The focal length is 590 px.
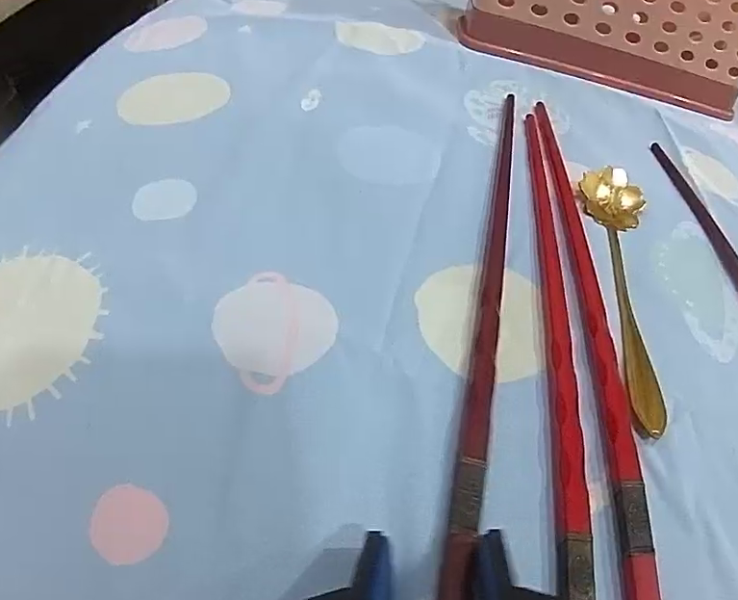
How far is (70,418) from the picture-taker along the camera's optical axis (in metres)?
0.138

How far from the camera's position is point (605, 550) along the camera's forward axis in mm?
124

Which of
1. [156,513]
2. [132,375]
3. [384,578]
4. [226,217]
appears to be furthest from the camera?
[226,217]

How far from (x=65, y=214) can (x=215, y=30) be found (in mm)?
163

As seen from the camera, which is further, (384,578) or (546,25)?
(546,25)

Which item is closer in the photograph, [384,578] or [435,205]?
[384,578]

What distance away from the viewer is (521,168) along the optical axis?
0.232 meters

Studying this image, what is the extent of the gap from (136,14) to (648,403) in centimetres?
69.3

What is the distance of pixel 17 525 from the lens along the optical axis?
11.7 cm

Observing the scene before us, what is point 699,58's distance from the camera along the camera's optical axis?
0.299m

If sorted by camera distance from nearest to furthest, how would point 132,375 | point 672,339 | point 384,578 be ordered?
point 384,578 < point 132,375 < point 672,339

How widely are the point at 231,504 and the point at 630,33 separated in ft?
1.057

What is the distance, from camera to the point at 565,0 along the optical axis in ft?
0.957

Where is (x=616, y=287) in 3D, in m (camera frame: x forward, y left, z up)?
(0.189, -0.083, 0.006)

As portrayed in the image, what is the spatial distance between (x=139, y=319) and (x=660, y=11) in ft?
1.017

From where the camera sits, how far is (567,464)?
137 millimetres

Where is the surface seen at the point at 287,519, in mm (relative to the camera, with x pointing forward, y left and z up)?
(125, 19, -48)

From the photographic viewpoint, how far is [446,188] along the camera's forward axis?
21.5 centimetres

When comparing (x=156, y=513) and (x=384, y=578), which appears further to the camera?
(x=156, y=513)

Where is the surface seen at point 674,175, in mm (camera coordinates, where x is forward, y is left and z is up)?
(243, -137, 62)

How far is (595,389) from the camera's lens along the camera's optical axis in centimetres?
15.8

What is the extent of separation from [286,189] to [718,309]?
0.161m
